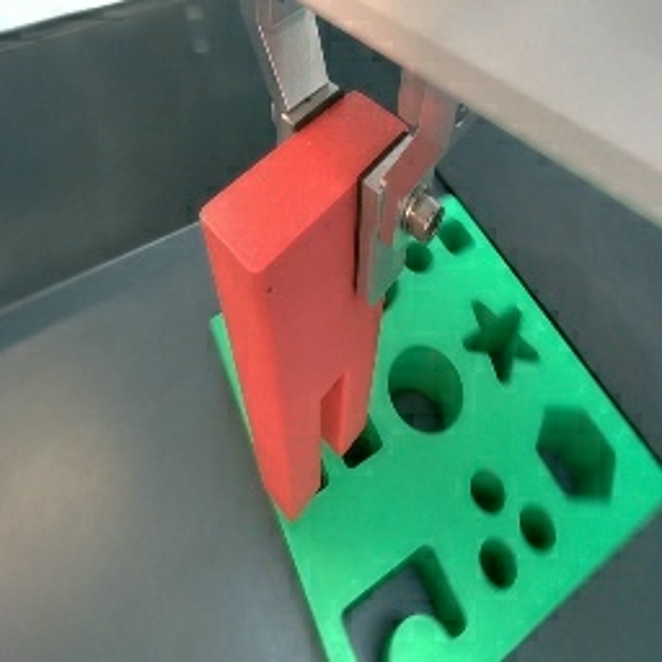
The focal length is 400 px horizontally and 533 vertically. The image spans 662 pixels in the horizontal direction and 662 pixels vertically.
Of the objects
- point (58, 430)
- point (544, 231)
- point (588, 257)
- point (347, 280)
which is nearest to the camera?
point (347, 280)

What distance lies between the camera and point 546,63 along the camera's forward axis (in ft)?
0.206

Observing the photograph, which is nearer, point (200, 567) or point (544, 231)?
point (200, 567)

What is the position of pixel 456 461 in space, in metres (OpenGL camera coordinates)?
(0.086, -0.064, -0.261)

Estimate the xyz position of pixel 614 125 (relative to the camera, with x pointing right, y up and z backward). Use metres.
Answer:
(0.044, 0.023, -0.060)

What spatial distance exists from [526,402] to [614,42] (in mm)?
255

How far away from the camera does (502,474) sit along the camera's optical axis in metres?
0.259

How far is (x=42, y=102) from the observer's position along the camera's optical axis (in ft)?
1.004

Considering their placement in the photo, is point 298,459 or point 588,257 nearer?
point 298,459

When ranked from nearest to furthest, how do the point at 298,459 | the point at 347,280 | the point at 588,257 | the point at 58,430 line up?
the point at 347,280 → the point at 298,459 → the point at 58,430 → the point at 588,257

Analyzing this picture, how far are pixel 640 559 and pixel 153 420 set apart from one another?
36.8 centimetres

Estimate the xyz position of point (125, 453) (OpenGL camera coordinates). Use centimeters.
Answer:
(-15.2, -7.1, -30.7)

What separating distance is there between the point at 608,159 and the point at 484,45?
2.4cm

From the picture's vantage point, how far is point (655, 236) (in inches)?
12.54

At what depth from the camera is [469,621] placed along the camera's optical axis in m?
0.223

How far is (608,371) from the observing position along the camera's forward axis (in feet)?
1.108

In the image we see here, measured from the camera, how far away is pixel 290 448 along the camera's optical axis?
17.3cm

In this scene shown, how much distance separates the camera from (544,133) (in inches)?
2.67

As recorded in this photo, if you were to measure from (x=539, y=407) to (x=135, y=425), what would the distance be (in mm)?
301

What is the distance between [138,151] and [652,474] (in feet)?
1.441

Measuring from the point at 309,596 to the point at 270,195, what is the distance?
0.591ft

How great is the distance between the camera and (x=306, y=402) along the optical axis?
0.161 meters

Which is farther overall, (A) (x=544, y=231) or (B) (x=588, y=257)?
(A) (x=544, y=231)
